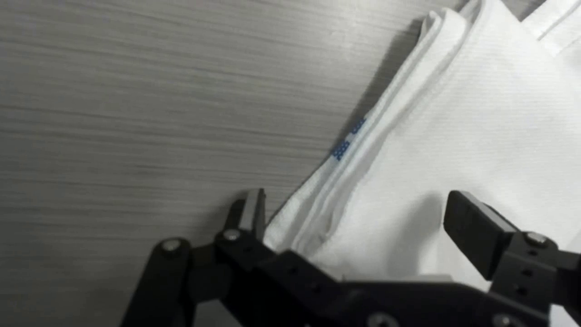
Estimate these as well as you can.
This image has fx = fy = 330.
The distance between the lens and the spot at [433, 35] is 15cm.
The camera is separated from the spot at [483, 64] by 16cm.
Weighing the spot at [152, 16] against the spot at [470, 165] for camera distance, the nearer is the spot at [152, 16].
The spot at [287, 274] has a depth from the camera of 9cm.
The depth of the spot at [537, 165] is 18cm.
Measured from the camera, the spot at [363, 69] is 16cm away.
